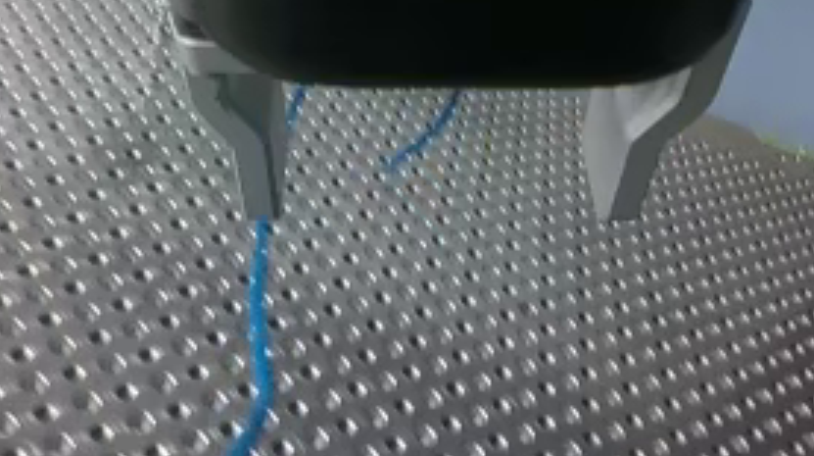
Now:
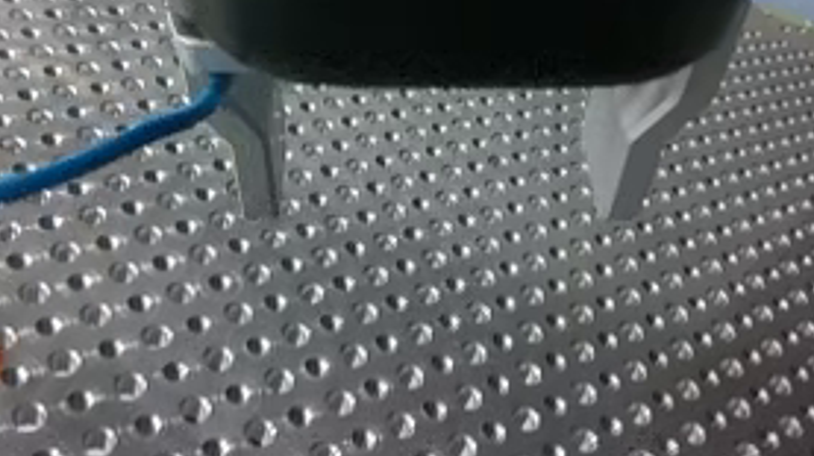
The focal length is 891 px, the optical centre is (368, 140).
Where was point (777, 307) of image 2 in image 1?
[793, 452]
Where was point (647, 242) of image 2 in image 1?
[670, 388]
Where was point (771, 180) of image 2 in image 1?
[779, 319]
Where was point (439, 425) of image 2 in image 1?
out of view
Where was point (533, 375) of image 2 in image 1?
out of view
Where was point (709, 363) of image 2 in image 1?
out of view
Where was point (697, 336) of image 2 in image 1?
out of view
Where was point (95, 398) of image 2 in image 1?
out of view
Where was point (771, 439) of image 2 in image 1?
out of view
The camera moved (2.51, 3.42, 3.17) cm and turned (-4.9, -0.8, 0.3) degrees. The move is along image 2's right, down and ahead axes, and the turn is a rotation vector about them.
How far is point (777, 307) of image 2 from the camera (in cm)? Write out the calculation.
Match in image 1: (793, 452)
Lens distortion: small
Corrected for the turn = (793, 452) rotated by (4.9, 0.8, -0.3) degrees = (799, 368)
Shift in y = 368 - 307 = 61 px
Pixels from centre = 368 - 140 = 228 px
Depth = (focal length × move down - pixels from centre × move ahead) / shift = (891 × 3.42 - 228 × 3.17) / 61 = (3047.22 - 722.76) / 61 = 2324.46 / 61 = 38.1 cm
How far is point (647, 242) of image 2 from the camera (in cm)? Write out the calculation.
Match in image 1: (670, 388)
Lens distortion: small
Corrected for the turn = (670, 388) rotated by (4.9, 0.8, -0.3) degrees = (679, 307)
Shift in y = 307 - 242 = 65 px
Pixels from centre = 307 - 140 = 167 px
Depth = (focal length × move down - pixels from centre × move ahead) / shift = (891 × 3.42 - 167 × 3.17) / 65 = (3047.22 - 529.39) / 65 = 2517.83 / 65 = 38.7 cm
